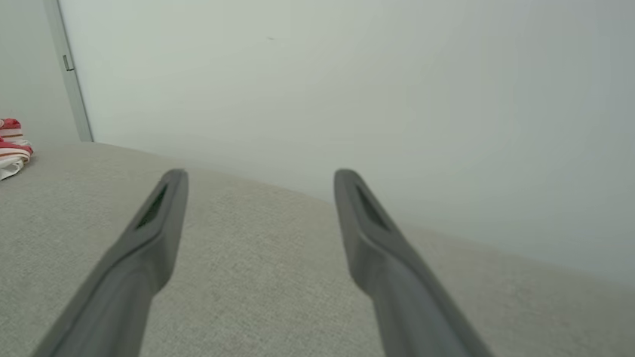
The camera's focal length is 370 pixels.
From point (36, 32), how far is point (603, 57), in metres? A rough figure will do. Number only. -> 0.97
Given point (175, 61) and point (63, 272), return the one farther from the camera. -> point (175, 61)
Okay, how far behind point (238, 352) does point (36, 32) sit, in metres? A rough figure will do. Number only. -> 0.47
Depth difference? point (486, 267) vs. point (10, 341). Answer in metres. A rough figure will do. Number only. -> 0.12
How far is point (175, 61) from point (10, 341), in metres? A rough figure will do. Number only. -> 0.55
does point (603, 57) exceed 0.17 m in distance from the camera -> yes
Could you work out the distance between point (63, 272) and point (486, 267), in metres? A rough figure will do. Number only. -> 0.35
